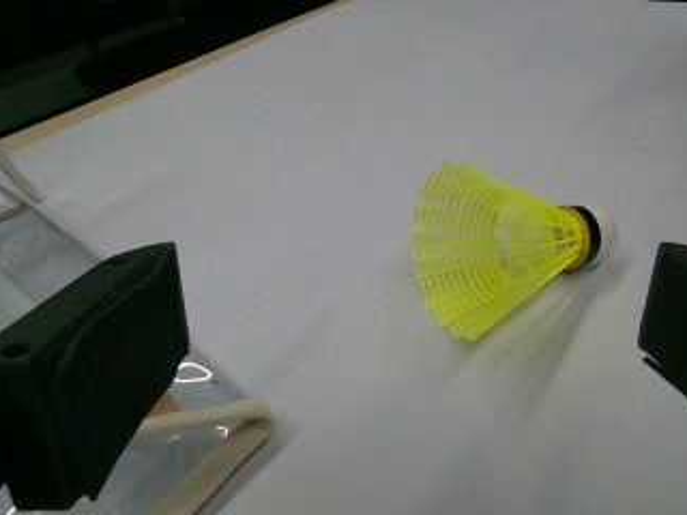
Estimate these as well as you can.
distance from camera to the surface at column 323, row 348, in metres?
about 0.18 m
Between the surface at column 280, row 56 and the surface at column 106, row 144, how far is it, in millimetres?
about 181 mm
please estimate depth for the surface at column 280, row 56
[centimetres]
about 44 cm
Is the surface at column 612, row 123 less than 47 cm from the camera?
yes
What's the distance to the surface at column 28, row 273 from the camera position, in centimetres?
about 24 cm
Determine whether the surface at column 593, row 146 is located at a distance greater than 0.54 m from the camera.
no
